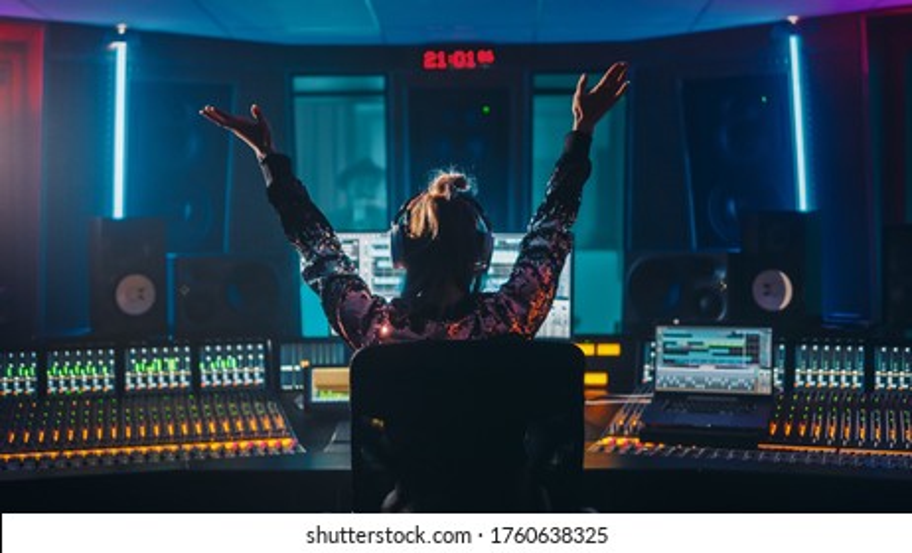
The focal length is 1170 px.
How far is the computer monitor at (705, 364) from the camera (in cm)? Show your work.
Edge pixels: (654, 358), (772, 361)
Physical span ≈ 31.7 cm
Span in pixels = √((772 - 654)² + (361 - 358)²) = 118 px
Distance from the camera = focal length · physical span / span in pixels = 1170 · 31.7 / 118 = 314.3 cm
